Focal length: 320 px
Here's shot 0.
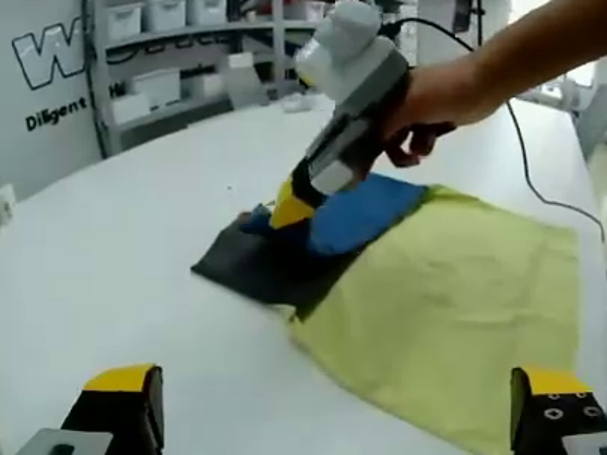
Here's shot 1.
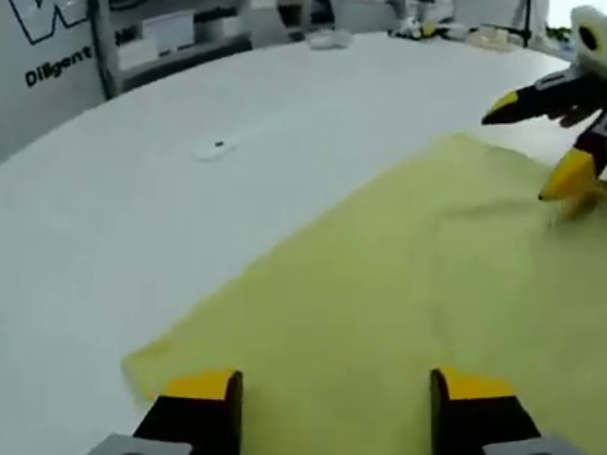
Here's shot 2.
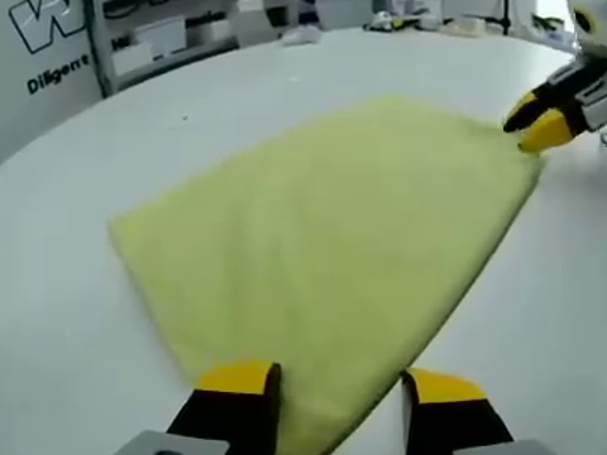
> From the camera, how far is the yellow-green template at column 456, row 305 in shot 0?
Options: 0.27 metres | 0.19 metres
0.27 metres
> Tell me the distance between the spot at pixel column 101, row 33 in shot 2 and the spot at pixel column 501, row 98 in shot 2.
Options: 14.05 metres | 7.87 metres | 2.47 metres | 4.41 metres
2.47 metres
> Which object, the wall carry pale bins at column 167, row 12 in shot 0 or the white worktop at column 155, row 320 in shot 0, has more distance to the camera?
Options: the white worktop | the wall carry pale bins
the wall carry pale bins
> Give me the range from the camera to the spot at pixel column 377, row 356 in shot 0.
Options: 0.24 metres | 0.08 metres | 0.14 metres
0.24 metres
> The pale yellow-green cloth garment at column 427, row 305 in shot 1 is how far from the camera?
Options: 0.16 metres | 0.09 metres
0.16 metres
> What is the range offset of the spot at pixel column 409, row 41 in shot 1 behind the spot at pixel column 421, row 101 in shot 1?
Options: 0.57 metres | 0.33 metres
0.57 metres
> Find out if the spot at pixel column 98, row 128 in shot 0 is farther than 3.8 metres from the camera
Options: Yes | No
No
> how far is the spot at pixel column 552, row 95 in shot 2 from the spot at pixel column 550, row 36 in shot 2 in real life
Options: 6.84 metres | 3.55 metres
3.55 metres
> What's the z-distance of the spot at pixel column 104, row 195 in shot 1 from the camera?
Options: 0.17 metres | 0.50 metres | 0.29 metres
0.29 metres
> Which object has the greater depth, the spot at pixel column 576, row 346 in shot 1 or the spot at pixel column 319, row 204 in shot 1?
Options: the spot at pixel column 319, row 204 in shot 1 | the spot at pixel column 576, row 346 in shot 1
the spot at pixel column 319, row 204 in shot 1
